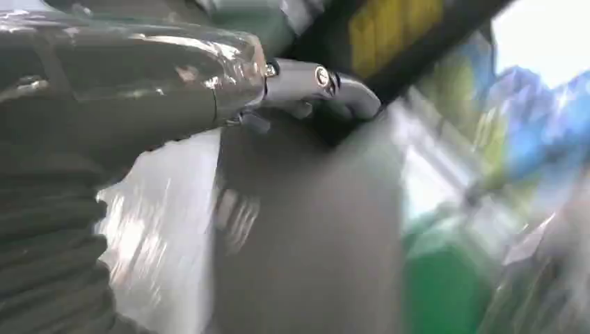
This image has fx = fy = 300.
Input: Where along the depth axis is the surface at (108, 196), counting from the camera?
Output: 7.3 in.
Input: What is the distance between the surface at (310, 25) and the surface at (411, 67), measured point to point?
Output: 4.3 in.
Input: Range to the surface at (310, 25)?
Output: 12.0 in.
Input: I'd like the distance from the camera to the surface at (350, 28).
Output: 11.6 in.
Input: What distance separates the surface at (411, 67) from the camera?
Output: 11.7 in.
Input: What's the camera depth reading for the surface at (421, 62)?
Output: 11.5 in.
